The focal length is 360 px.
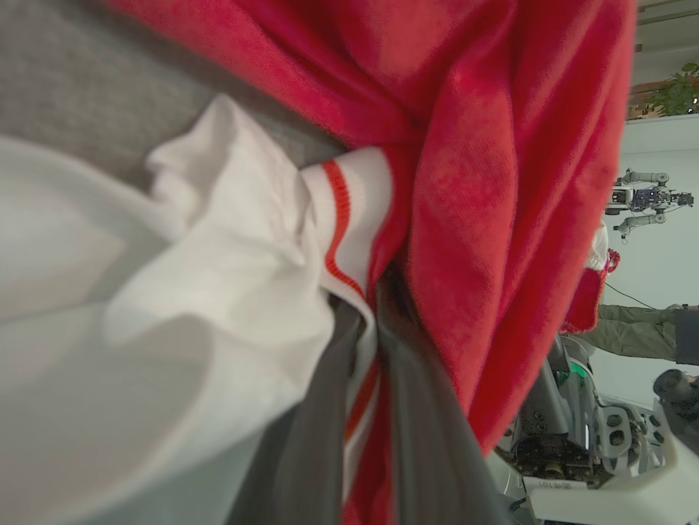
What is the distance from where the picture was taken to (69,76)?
0.148 ft

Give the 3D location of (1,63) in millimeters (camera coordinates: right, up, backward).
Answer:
(-40, 23, -39)

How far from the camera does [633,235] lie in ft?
9.588

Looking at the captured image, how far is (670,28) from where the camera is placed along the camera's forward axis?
2.806m

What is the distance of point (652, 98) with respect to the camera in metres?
3.388

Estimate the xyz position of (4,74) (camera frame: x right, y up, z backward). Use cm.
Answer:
(-4.0, 2.2, -3.9)

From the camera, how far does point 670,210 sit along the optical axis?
277.3cm

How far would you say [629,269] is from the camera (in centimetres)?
293.1

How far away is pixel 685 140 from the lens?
2.686 metres

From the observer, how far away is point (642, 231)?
9.448 feet

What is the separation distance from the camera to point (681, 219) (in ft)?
8.949
